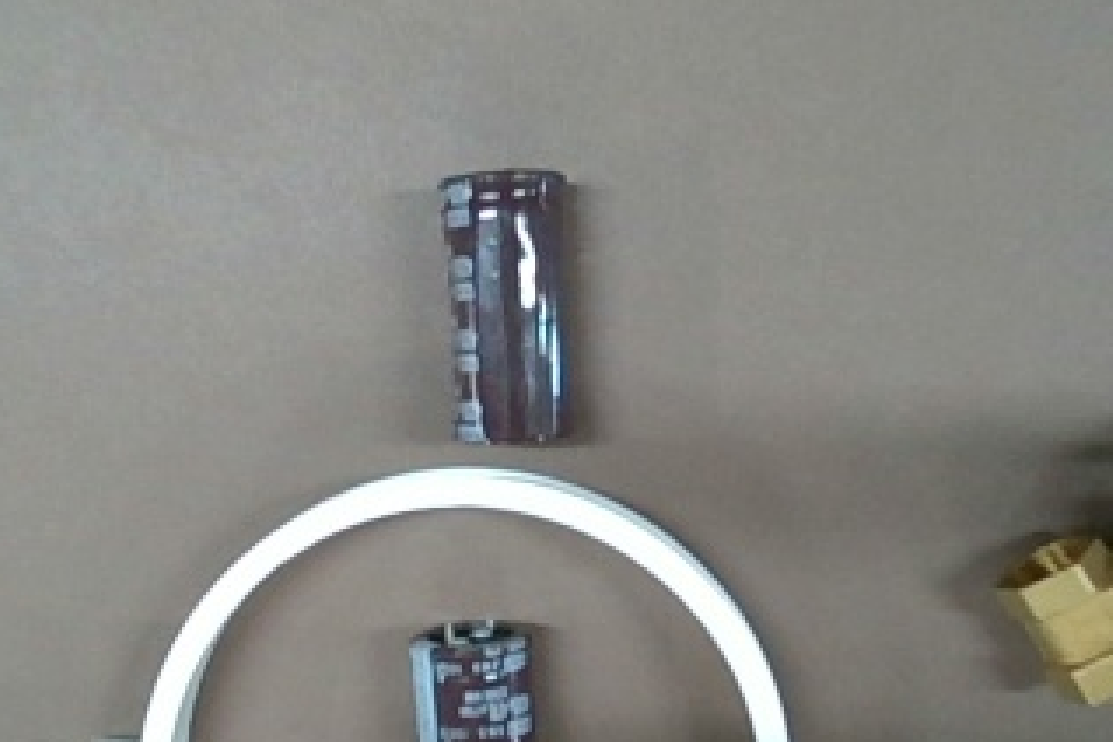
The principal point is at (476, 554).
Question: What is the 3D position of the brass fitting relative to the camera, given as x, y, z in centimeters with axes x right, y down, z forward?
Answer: 14.4, 1.2, 31.3

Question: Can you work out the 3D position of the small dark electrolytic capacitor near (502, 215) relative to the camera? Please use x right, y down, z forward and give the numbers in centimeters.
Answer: 0.6, -7.6, 30.5

